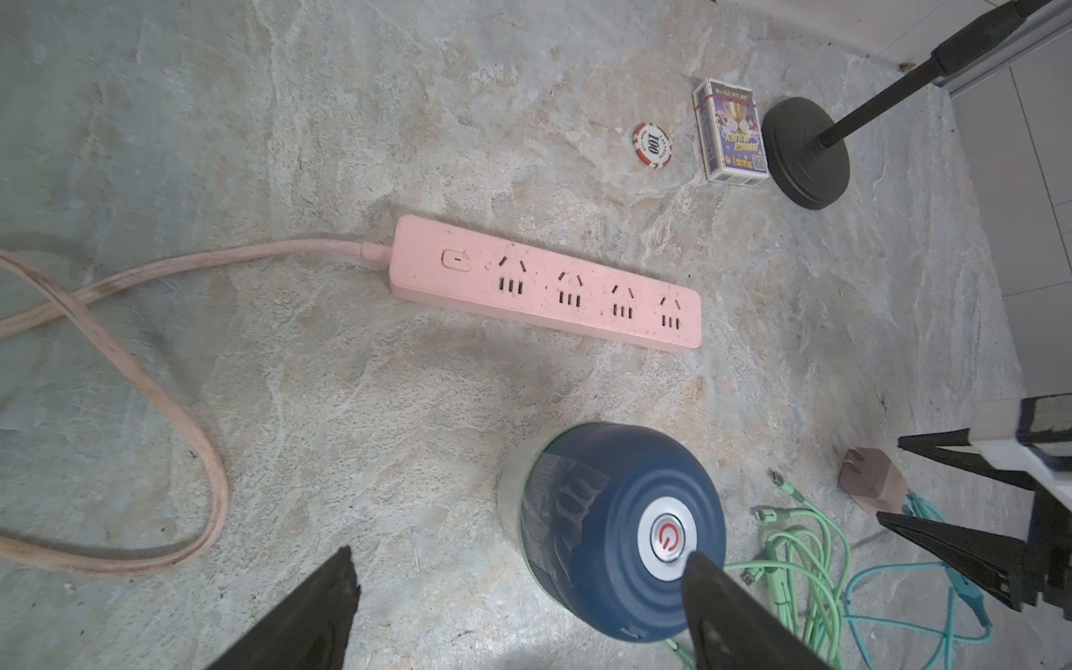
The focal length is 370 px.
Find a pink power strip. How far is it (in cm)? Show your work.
Position in the image: (546, 286)
Endpoints: (395, 253), (701, 334)
Apparent span = sqrt((701 - 395)^2 + (334 - 253)^2) = 317 px
Actual span ≈ 22.2 cm
Depth = focal length * actual span / apparent span = 370 * 22.2 / 317 = 25.9 cm
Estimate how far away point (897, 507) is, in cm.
32.5
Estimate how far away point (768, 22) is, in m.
0.42
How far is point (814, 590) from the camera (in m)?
0.31
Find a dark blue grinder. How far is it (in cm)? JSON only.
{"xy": [615, 533], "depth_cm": 13.9}
